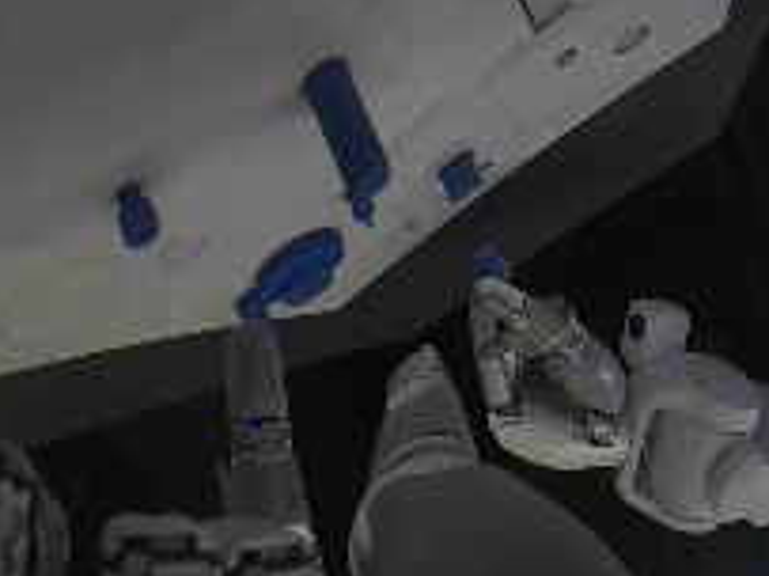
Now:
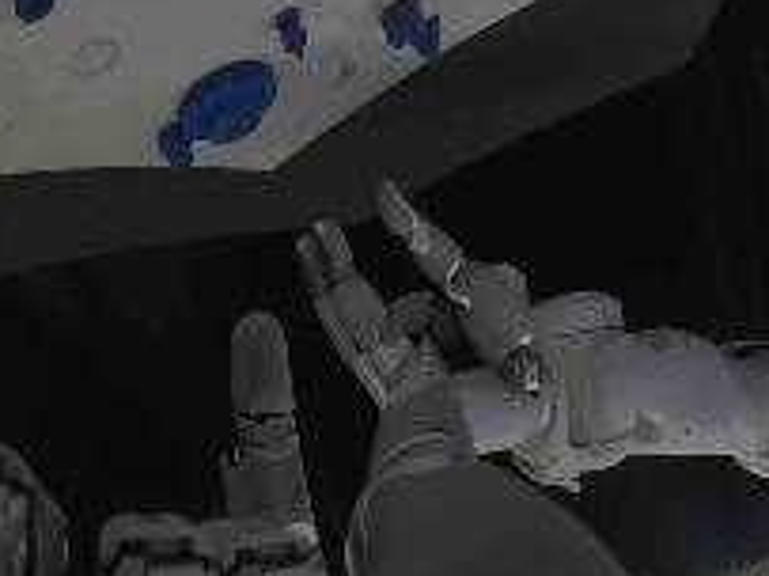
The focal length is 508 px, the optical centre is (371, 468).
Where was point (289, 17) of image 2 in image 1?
[360, 193]
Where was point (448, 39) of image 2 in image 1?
[497, 176]
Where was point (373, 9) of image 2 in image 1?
[432, 169]
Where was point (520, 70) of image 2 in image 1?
[563, 183]
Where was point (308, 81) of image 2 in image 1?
[373, 236]
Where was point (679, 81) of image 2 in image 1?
[708, 144]
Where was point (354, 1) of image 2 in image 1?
[415, 167]
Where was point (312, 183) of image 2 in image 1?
[373, 315]
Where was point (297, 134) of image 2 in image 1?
[360, 278]
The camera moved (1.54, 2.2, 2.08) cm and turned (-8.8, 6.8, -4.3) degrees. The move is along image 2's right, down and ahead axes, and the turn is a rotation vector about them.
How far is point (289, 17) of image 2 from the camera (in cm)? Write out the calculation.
Same point in image 1: (360, 193)
Lens distortion: too large to triangulate
Depth: about 22.2 cm
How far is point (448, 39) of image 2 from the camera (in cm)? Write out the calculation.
Same point in image 1: (497, 176)
Lens distortion: too large to triangulate
Depth: about 31.6 cm
